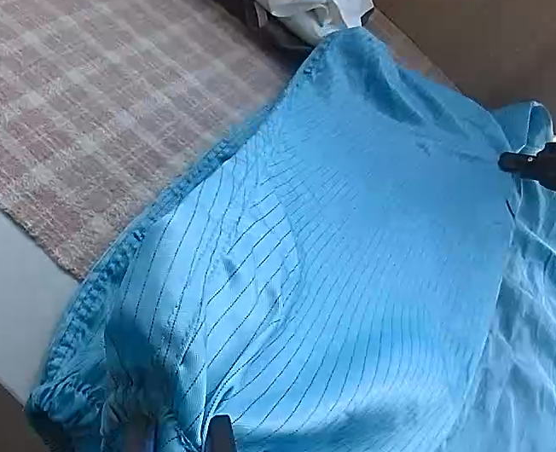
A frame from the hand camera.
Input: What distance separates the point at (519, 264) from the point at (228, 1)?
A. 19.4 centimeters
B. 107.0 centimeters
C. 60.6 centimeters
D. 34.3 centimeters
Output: D.
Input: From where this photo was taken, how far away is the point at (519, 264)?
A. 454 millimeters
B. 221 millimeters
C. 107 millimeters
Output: A.
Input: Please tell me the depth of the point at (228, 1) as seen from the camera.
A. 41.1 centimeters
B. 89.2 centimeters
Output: A.
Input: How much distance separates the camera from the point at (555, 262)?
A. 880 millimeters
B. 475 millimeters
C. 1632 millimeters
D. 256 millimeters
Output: B.
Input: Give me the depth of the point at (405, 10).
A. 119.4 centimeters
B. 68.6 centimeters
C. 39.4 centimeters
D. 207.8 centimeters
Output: B.
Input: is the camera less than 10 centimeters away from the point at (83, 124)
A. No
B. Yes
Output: A.
